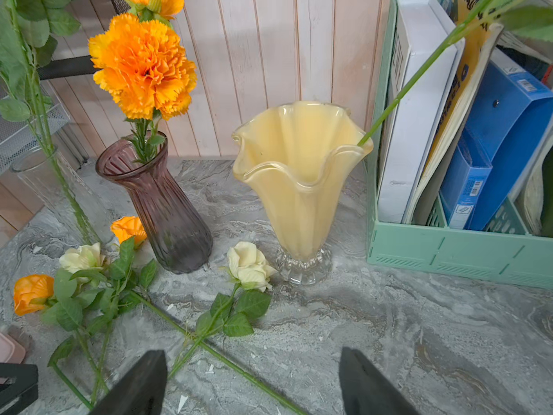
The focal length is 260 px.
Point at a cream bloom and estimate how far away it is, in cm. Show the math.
Pixel: (250, 269)
Endpoints: (233, 247), (266, 288)
Size in the image = sqrt((266 - 233)^2 + (288 - 247)^2) = 53 px
True size ≈ 8.2 cm
Distance from the camera = focal length * true size / size in the image = 260 * 8.2 / 53 = 40.2 cm
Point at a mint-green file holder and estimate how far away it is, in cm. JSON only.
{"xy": [474, 252], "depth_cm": 34.0}
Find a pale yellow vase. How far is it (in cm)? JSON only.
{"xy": [299, 153], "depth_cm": 34.0}
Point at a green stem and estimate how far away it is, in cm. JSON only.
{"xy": [218, 356], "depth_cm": 36.5}
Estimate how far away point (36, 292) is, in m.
0.457
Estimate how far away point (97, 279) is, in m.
0.466
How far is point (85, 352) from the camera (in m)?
0.407
